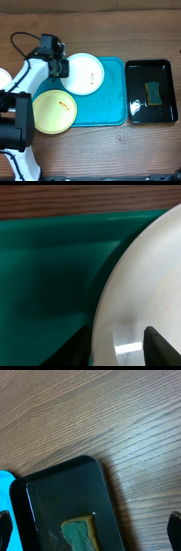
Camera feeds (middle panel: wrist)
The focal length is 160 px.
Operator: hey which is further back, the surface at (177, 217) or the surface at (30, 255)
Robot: the surface at (30, 255)
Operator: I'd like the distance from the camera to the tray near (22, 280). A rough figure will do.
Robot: 0.12 m
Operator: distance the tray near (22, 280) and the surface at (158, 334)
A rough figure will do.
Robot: 0.10 m
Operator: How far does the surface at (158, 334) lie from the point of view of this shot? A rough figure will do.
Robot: 0.08 m
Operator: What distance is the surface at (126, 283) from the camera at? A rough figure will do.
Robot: 0.11 m
